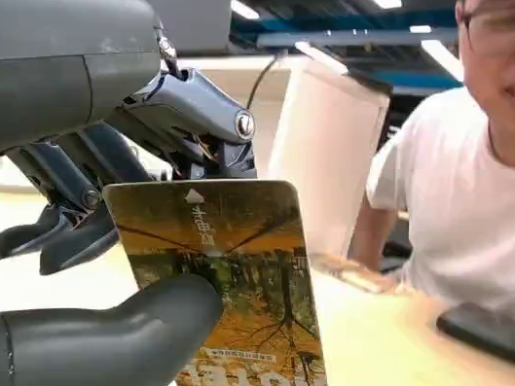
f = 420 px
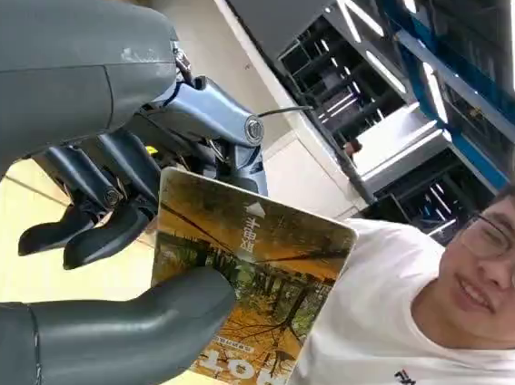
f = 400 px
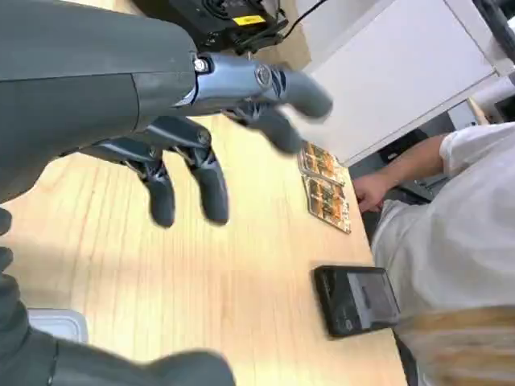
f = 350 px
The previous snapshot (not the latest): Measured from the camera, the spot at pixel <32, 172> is 0.387 meters away.
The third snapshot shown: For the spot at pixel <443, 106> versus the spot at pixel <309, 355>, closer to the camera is the spot at pixel <309, 355>.
